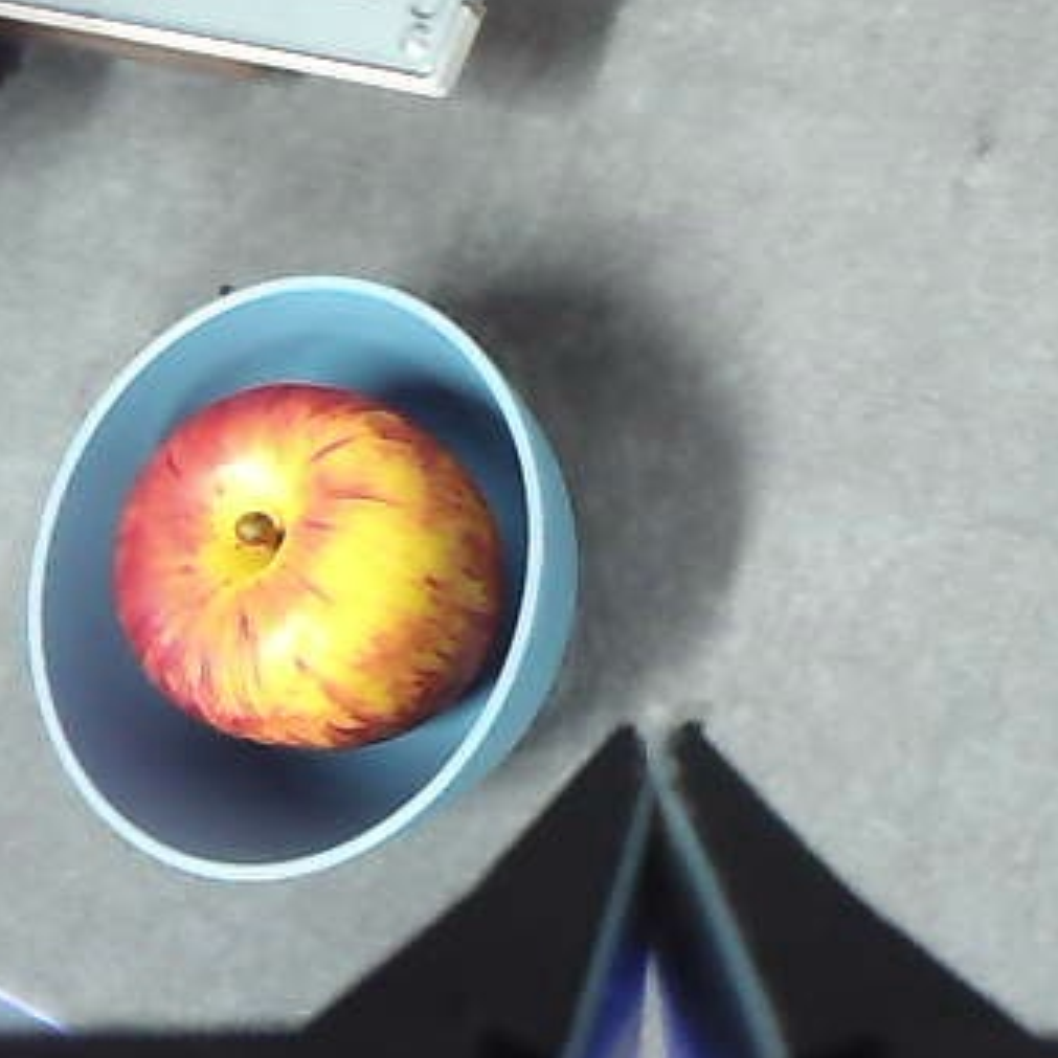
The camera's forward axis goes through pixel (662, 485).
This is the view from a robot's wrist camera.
**Where would the apple be in the camera's coordinate system (x right, y down, z forward)? Give x, y, z in centimetres.**
-6.8, 1.1, 27.0

